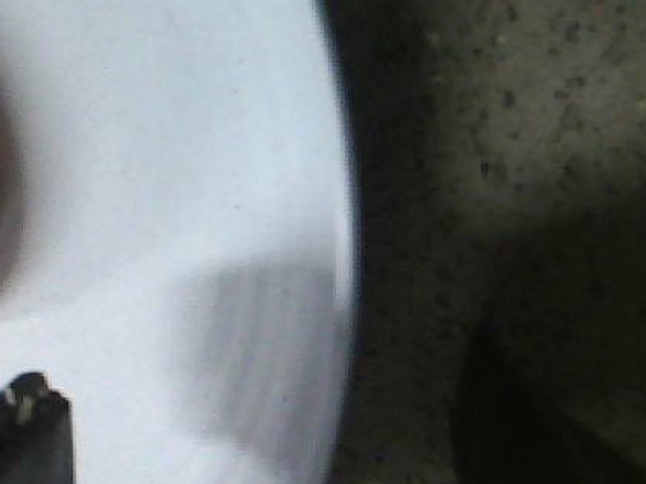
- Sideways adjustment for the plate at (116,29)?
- About 1.1 inches to the left.
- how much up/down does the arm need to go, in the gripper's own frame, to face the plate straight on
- That's 2.1 inches up, gripper frame.
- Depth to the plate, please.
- Roughly 5.9 inches from the viewpoint.
